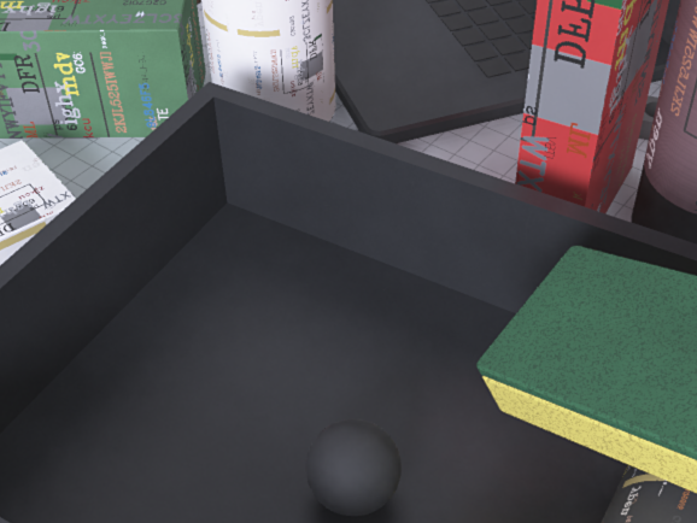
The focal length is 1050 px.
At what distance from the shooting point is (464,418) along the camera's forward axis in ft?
1.575

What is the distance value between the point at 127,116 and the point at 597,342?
1.131 feet

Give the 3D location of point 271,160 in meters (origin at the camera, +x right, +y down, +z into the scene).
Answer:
(-0.040, -0.052, 0.548)

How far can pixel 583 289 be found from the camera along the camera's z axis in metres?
0.415

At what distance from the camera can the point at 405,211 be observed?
0.520 m

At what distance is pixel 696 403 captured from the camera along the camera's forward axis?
1.166 ft

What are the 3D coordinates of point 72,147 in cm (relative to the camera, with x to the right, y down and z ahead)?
(-16.6, -6.9, 63.3)

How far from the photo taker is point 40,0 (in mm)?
611

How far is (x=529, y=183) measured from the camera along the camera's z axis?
1.724 feet

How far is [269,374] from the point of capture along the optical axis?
0.500m

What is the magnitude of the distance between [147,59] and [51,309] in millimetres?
183

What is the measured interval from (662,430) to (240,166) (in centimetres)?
28.7

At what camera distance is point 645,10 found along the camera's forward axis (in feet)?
1.602

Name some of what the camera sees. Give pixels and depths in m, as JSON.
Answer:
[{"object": "box", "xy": [82, 51], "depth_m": 0.595}, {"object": "sponge", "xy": [659, 370], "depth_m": 0.372}]
